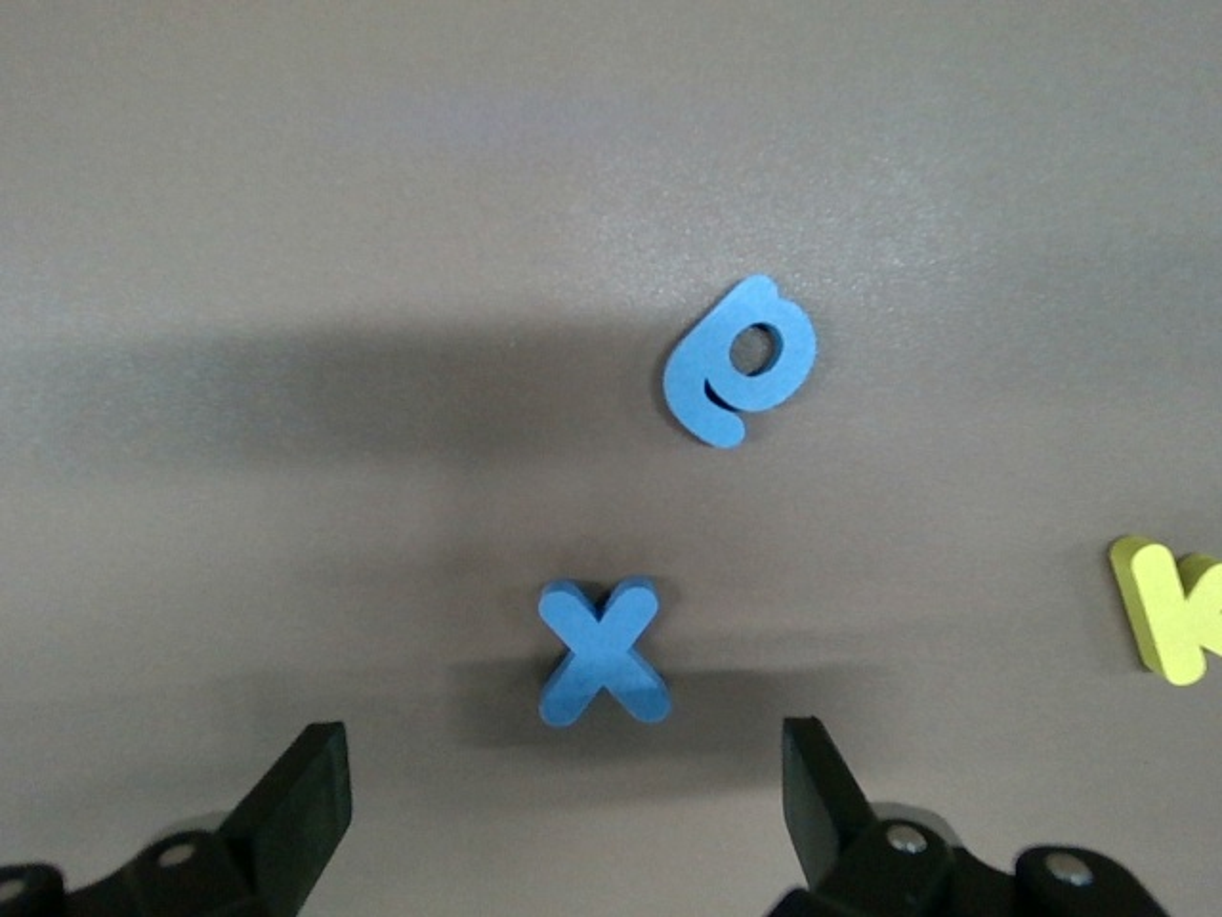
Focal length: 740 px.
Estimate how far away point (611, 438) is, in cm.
15.9
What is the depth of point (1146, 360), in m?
0.155
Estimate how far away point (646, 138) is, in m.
0.150
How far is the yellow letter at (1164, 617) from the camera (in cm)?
16.3
